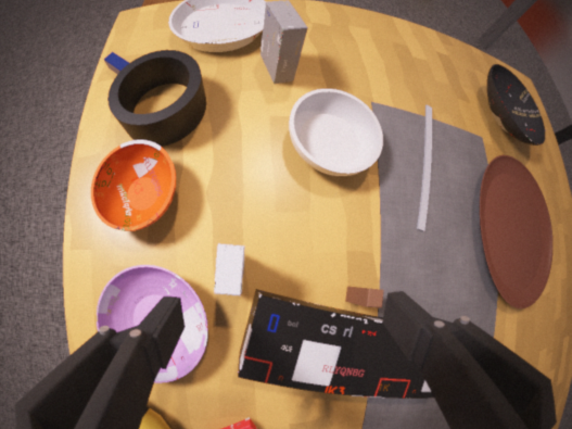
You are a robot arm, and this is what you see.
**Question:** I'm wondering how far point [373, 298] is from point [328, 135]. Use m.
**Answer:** 0.173

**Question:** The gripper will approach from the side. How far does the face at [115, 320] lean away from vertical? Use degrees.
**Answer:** 52

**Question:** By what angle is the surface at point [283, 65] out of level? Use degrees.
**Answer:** 90

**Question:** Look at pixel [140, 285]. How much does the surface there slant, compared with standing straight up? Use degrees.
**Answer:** 57

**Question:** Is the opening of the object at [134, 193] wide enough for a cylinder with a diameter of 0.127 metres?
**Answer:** no

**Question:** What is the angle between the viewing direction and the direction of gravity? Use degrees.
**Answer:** 15

